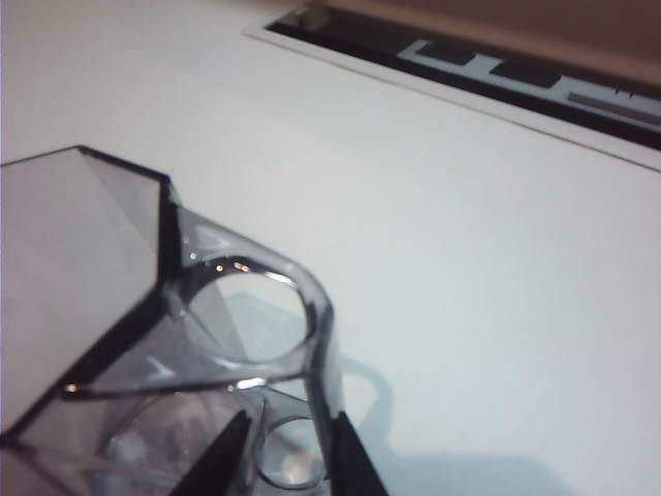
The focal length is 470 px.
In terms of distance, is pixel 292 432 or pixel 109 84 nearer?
pixel 292 432

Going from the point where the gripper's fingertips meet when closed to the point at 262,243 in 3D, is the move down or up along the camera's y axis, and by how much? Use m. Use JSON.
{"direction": "up", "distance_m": 0.039}

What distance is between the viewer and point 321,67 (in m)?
0.346

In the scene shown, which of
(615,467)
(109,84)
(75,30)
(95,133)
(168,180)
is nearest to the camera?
(615,467)

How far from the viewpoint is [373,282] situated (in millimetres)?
206

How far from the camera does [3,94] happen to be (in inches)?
15.42

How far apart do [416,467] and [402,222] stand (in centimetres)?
11.2

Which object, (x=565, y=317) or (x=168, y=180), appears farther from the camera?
(x=168, y=180)

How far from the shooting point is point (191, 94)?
0.345m

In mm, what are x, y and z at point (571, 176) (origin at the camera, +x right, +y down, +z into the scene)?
(116, -35, 233)

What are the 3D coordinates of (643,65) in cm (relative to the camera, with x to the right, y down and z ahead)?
(18.9, -11.1, 28.9)

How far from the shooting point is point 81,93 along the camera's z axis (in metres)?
0.372

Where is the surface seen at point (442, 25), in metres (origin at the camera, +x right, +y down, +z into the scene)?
(0.082, -0.171, 0.364)

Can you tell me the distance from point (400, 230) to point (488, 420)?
0.095 m

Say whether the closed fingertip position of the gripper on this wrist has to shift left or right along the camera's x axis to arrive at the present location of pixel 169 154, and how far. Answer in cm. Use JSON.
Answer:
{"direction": "left", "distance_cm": 9.6}

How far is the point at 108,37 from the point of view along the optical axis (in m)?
0.442

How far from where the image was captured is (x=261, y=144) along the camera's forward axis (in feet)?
0.951

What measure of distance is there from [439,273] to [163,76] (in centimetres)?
28.4

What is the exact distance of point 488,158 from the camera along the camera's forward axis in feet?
0.823

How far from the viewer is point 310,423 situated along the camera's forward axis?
166mm

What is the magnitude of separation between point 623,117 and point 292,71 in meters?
0.217

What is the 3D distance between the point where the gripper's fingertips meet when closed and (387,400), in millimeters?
81

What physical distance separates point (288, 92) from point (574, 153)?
0.614 ft

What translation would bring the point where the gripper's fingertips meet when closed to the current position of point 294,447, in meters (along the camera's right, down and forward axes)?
(-0.005, 0.032, 0.065)

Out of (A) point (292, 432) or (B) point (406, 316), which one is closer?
(A) point (292, 432)

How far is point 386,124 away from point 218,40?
204 mm

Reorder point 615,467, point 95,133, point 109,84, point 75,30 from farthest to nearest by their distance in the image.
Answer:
point 75,30 → point 109,84 → point 95,133 → point 615,467
